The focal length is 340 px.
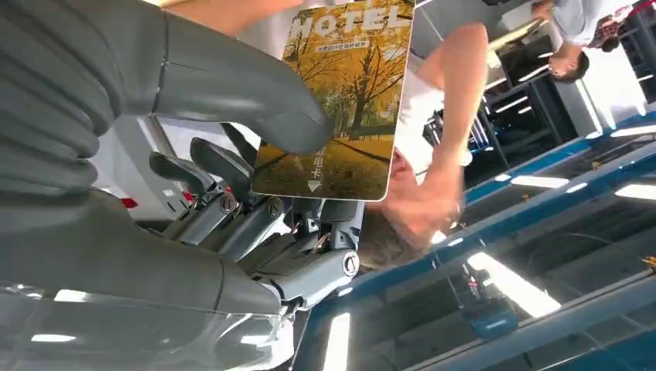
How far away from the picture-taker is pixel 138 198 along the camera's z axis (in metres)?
1.213

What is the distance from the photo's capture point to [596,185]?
3659 millimetres

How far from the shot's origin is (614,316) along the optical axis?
2.010 m

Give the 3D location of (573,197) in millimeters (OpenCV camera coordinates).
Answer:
(2735, 105, 3700)

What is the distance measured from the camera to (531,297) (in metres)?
2.352

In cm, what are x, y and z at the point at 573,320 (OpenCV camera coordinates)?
(152.5, 82.4, 206.1)

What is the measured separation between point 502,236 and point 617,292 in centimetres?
192.2

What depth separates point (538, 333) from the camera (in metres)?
2.097

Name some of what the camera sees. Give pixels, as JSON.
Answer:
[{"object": "card", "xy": [340, 100]}]

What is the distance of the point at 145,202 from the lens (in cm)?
121.4

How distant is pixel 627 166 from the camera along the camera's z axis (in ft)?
11.845

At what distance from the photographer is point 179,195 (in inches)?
53.64
